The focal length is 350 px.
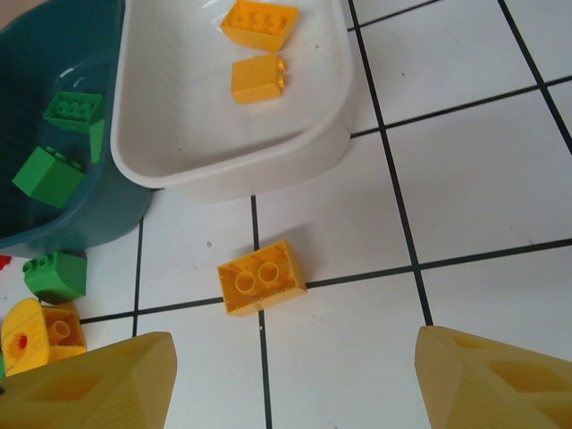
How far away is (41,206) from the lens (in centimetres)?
32.7

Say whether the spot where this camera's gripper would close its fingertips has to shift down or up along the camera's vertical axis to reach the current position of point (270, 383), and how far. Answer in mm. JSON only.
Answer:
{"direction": "down", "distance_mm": 65}

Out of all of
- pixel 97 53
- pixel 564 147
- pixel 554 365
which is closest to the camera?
pixel 554 365

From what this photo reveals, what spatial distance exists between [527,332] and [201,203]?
0.219m

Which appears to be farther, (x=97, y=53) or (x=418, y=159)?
(x=97, y=53)

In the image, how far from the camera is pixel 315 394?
0.663 ft

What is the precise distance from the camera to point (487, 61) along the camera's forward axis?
238mm

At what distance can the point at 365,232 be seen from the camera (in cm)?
22.5

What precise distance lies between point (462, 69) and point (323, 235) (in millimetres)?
150

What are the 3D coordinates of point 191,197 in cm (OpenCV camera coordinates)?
(-6.4, -1.5, 24.2)

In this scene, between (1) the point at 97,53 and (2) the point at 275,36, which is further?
(1) the point at 97,53

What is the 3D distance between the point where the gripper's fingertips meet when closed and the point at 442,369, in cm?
3.6

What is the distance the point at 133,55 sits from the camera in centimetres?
26.6

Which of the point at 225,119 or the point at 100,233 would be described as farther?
the point at 225,119

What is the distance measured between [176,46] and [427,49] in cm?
22.0

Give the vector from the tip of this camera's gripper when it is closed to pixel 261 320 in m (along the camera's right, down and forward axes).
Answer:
(-0.018, 0.031, 0.135)

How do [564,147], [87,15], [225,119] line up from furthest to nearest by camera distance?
[87,15] → [225,119] → [564,147]

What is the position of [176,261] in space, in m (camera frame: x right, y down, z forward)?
(-0.082, 0.032, 0.264)

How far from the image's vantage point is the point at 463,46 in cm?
24.8

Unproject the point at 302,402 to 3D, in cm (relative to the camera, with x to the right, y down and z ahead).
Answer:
(1.0, 10.7, 20.3)

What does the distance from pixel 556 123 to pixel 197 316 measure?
0.258m

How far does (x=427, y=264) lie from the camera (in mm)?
206

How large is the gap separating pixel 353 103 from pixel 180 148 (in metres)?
0.144

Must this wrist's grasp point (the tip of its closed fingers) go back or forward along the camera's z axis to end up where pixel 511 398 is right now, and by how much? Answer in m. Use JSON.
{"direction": "back", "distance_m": 0.036}

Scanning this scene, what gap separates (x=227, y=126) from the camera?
0.945 ft

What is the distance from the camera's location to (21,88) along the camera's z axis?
357 mm

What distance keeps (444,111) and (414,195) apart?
0.210 ft
